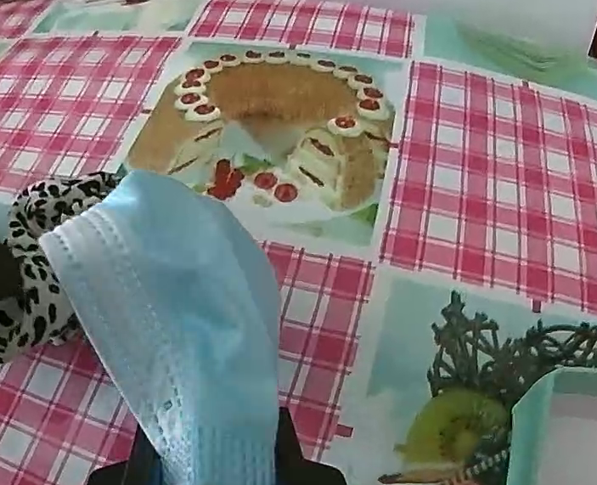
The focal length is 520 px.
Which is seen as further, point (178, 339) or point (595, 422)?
point (595, 422)

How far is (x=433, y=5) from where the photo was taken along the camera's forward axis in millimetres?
314

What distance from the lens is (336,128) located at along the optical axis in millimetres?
227

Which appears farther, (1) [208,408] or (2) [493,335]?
(2) [493,335]

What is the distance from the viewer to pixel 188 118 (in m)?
0.234

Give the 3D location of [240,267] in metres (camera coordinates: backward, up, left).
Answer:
(-0.111, -0.005, 0.012)

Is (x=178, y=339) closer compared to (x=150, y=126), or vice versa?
(x=178, y=339)

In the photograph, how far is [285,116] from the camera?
0.232m

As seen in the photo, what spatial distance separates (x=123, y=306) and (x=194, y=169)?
4.94 inches

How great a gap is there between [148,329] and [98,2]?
0.962ft

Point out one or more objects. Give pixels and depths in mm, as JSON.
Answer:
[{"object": "blue mask", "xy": [177, 301], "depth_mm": 100}, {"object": "bench", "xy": [509, 166], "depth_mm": 214}]

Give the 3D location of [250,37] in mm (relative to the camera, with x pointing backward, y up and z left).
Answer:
(-268, 112, 23)

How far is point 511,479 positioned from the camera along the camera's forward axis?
12.6 centimetres

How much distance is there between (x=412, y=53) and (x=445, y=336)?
0.510ft

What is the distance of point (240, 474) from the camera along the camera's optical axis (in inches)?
3.56

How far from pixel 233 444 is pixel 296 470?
0.013m

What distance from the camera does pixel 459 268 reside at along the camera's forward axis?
18.3 cm

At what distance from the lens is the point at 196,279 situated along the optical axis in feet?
0.338
